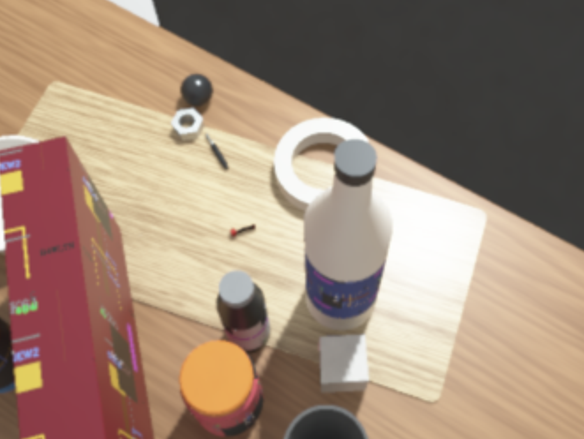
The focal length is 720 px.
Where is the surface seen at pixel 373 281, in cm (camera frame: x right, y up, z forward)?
(7.3, -5.5, 64.3)

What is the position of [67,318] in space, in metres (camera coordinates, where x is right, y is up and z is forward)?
(-0.171, -0.075, 0.560)

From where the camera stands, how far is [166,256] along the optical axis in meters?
0.797

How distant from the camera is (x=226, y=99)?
2.902 ft

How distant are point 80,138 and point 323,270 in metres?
0.400

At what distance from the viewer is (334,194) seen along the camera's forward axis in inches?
21.22

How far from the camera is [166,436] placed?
0.721 metres

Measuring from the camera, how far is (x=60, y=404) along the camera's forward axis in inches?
20.99

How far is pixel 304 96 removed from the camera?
1.426 metres

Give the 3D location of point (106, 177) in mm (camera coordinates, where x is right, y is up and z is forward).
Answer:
(-214, 50, 840)

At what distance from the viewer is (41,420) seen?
0.529 m

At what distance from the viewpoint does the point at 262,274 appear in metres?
0.785

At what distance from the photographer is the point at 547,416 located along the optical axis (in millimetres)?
717
